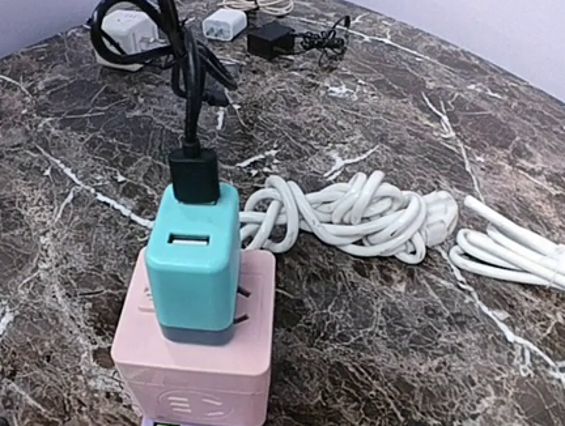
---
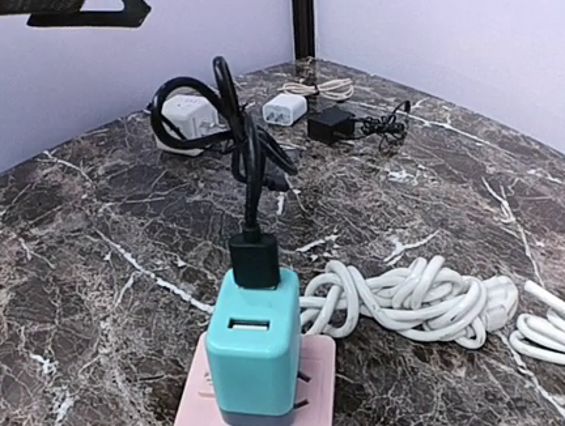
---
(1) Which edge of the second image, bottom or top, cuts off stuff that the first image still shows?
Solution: bottom
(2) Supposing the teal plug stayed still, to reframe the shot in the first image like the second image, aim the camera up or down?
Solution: up
